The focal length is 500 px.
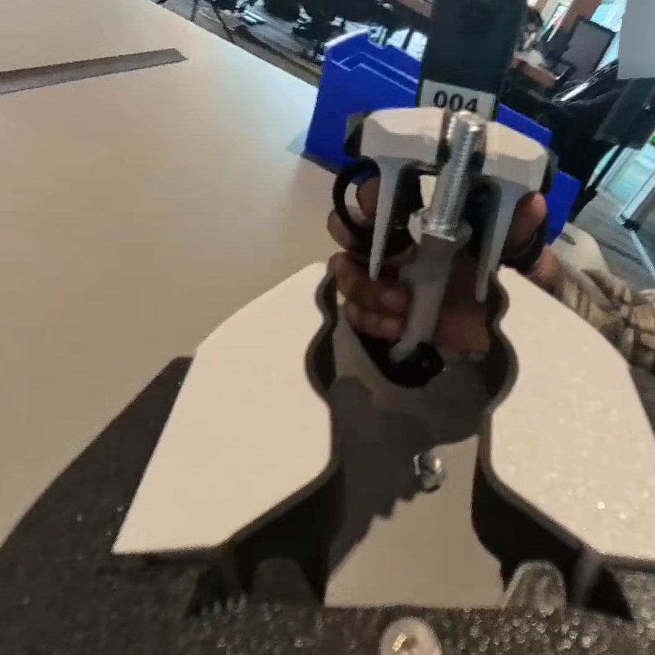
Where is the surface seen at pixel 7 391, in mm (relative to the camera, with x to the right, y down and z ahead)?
(-122, 24, 224)

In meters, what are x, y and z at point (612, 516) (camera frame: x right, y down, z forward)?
(0.039, 0.025, 0.062)

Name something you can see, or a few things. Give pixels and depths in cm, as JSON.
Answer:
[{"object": "bolt", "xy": [456, 175], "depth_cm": 12.7}, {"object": "grey table", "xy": [16, 229], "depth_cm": 29.5}, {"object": "blue bin", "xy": [367, 95], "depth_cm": 46.4}]

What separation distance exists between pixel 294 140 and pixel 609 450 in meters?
0.513

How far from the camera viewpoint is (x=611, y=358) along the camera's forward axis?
3.41 inches

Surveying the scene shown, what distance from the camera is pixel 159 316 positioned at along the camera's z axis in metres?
0.281

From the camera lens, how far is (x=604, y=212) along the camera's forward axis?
152.91 inches

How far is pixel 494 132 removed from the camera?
13.7 cm

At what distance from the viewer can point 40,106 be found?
0.397m

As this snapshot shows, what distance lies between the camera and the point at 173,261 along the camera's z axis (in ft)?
1.043

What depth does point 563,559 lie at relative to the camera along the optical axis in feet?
0.201

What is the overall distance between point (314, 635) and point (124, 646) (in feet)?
0.069

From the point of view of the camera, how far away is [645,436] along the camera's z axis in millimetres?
71
